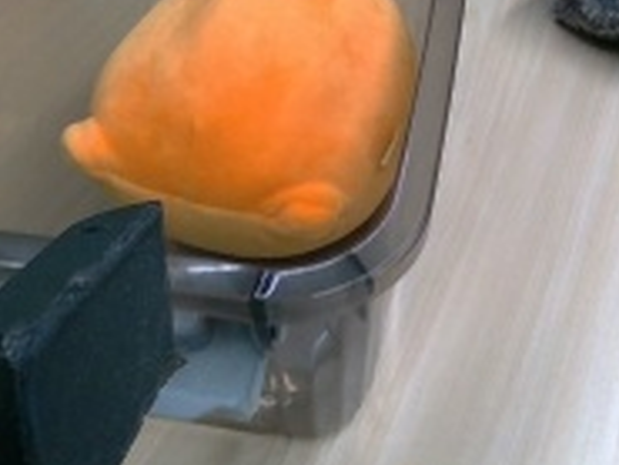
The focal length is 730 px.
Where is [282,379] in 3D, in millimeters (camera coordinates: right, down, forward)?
(-8, 47, 238)

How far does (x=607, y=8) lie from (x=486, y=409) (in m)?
0.232

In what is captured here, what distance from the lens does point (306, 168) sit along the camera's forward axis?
0.257m

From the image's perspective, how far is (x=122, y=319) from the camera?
8.5 cm

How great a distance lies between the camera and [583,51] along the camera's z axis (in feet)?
1.336

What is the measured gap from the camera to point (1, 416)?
0.067m

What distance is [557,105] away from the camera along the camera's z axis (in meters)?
0.380

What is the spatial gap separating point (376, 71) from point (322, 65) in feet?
0.076

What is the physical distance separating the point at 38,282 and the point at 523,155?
0.317 metres

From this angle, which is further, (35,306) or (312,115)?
(312,115)

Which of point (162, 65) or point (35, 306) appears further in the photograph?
point (162, 65)

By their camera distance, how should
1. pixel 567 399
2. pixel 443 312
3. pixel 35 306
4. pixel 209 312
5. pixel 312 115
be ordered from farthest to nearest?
pixel 443 312, pixel 567 399, pixel 312 115, pixel 209 312, pixel 35 306

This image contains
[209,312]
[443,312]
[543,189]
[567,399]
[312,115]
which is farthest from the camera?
[543,189]

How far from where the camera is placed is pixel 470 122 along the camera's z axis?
378 mm

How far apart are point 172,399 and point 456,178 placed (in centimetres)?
22.0

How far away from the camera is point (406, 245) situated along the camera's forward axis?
0.559ft

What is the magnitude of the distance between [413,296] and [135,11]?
0.185 meters

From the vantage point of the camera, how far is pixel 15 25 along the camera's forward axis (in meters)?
0.267

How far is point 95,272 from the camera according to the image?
0.080 meters

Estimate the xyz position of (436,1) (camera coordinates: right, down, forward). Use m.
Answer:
(0.042, -0.076, 0.232)

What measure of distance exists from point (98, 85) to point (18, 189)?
4.9 centimetres

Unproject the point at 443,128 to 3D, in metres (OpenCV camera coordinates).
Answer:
(0.037, -0.028, 0.194)

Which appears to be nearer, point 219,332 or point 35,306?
point 35,306
